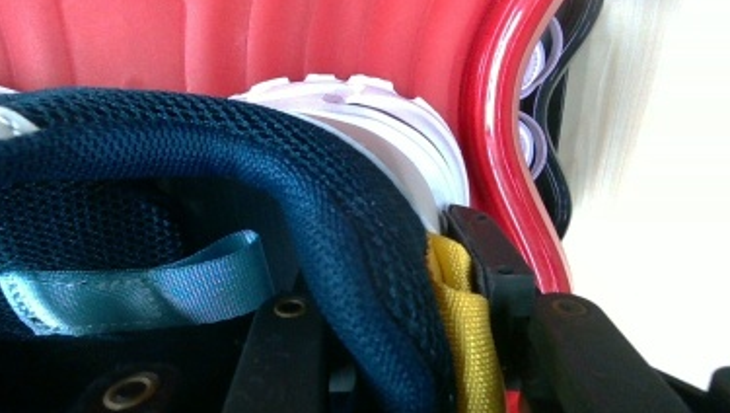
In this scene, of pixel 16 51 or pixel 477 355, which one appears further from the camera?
pixel 16 51

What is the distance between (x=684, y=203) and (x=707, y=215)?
21 mm

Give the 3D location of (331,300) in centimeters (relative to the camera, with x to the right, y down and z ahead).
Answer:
(-0.6, 1.6, 7.1)

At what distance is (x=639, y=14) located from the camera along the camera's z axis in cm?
37.2

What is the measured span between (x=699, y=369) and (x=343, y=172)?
49.3cm

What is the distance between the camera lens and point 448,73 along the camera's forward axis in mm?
136

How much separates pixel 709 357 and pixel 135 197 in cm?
51.2

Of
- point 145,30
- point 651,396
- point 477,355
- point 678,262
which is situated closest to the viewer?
point 651,396

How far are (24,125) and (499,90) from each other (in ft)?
0.413

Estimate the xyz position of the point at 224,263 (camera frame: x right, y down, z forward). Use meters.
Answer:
(-0.030, 0.012, 0.090)

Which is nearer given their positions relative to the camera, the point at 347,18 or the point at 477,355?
the point at 477,355

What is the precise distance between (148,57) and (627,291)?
459 millimetres

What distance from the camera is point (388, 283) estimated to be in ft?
0.233

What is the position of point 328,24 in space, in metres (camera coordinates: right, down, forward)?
(-0.011, -0.055, 0.129)

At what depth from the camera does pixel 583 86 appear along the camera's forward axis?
0.400 metres

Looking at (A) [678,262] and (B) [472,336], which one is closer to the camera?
(B) [472,336]

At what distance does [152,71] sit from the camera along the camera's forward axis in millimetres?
120

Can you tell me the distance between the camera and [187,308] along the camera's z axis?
8.9 centimetres

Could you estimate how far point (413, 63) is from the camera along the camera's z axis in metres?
0.137

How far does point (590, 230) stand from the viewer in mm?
421

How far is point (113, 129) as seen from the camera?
73 mm

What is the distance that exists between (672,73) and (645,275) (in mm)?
189

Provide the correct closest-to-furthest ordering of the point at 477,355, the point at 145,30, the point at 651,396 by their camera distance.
1. the point at 651,396
2. the point at 477,355
3. the point at 145,30
